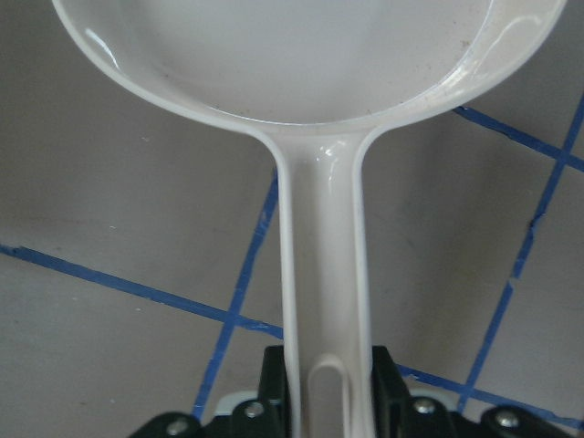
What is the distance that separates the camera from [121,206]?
33.5cm

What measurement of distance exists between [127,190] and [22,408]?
0.202 metres

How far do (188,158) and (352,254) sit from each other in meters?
0.216

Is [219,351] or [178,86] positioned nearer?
[178,86]

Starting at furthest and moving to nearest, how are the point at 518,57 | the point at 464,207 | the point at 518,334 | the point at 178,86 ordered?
the point at 518,334 → the point at 464,207 → the point at 178,86 → the point at 518,57

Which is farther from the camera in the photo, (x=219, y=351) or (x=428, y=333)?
(x=428, y=333)

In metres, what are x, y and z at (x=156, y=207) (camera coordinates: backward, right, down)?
(-0.339, -0.110, -0.009)

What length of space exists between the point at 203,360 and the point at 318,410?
218 mm

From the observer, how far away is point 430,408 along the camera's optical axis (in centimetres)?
11.1

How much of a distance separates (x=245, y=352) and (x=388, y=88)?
9.86 inches

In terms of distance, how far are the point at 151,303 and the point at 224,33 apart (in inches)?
8.84

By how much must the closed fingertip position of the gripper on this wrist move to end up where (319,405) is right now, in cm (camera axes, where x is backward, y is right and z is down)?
(-0.7, -0.2, 1.6)

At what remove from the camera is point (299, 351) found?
0.502ft

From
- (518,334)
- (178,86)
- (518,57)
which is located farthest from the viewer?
(518,334)

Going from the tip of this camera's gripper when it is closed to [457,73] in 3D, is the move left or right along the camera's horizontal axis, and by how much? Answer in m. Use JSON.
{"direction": "right", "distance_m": 0.070}

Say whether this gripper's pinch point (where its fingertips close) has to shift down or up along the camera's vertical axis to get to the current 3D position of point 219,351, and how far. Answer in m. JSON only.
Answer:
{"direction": "down", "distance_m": 0.056}

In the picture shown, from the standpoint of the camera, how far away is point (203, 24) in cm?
22.1

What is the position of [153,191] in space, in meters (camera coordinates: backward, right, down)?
(-0.336, -0.111, -0.022)

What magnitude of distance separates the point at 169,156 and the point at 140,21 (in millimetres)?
132

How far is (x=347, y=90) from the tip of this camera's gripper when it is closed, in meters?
0.141

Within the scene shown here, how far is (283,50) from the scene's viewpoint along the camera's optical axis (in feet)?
0.733

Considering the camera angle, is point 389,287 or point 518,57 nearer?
point 518,57

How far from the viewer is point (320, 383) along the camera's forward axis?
0.540 ft

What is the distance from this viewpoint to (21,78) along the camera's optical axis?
0.312m

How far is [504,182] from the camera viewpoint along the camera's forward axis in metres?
0.375

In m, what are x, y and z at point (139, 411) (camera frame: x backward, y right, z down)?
(-0.361, -0.132, 0.164)

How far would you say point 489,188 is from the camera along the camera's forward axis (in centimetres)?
37.3
